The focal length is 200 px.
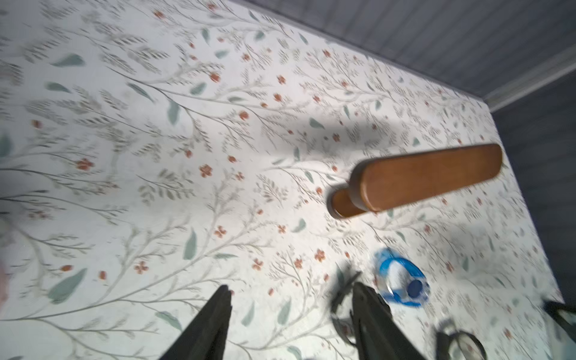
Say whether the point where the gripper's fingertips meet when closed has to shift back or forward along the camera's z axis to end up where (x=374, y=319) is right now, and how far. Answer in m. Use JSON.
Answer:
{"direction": "back", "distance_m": 0.025}

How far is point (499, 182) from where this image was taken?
538mm

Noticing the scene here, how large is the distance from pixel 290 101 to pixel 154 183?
0.244 meters

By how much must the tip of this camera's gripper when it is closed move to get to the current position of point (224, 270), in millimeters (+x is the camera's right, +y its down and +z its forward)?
(-77, 54, 151)

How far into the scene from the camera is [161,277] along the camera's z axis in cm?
22.3

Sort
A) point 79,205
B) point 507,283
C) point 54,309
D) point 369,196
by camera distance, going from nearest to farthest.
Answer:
point 369,196, point 54,309, point 79,205, point 507,283

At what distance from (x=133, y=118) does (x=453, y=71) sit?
805mm

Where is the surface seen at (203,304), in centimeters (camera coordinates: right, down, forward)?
(-9.6, 13.2, 22.9)

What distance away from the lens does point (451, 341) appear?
12.28 inches

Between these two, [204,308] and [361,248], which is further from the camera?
[361,248]

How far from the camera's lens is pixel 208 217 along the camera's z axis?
25.8 cm

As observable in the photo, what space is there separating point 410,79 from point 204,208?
0.578m

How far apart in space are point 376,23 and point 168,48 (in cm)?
44.3

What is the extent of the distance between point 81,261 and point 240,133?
22.4 cm

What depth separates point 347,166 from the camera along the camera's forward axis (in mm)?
365

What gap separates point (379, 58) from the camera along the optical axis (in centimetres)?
50.6

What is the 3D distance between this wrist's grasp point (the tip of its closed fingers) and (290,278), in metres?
0.191

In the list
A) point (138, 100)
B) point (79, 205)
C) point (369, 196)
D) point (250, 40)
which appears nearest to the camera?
point (369, 196)

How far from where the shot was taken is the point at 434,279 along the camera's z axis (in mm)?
360

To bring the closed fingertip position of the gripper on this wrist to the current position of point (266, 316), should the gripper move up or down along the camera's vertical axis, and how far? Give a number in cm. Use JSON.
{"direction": "down", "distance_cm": 10.6}

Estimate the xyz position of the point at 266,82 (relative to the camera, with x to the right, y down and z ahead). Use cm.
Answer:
(-3.7, -16.2, 35.7)

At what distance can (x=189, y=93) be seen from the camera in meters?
0.299

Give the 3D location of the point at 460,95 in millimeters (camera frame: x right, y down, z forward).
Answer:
(520, -237, 606)

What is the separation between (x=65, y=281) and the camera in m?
0.196

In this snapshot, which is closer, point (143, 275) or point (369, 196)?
point (369, 196)

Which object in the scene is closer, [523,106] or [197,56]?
[197,56]

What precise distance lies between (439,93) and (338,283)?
0.572 m
